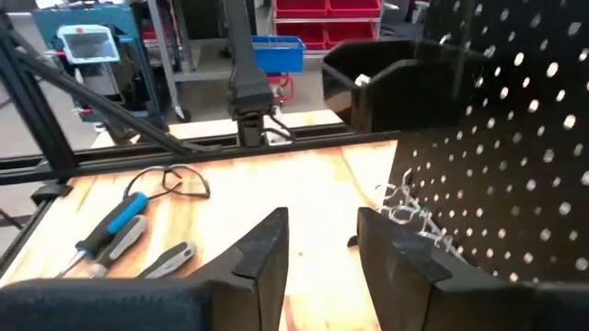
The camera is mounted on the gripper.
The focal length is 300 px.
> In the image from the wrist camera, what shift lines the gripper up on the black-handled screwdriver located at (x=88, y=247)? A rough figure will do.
left: 29 cm, down: 19 cm
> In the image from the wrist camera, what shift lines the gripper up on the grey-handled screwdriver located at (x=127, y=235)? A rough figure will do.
left: 25 cm, down: 18 cm
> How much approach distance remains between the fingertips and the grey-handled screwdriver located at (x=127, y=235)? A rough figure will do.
around 26 cm
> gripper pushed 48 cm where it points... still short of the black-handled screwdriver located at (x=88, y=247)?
no
